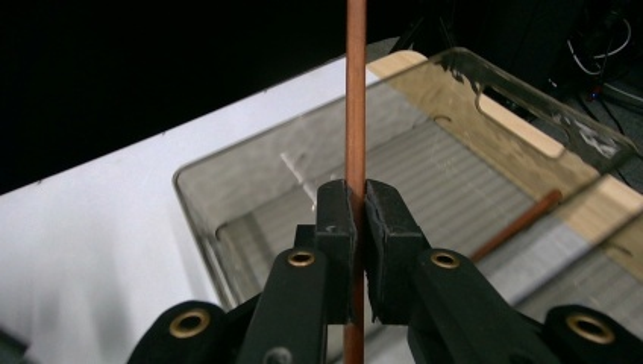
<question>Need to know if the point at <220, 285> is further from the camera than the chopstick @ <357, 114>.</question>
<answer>Yes</answer>
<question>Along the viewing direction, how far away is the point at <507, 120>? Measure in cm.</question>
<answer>32.1</answer>
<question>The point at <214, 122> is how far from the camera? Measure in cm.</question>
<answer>36.7</answer>
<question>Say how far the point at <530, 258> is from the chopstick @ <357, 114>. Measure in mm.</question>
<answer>219</answer>
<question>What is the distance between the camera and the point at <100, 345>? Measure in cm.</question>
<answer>23.0</answer>
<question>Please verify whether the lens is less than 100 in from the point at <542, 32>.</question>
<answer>Yes</answer>
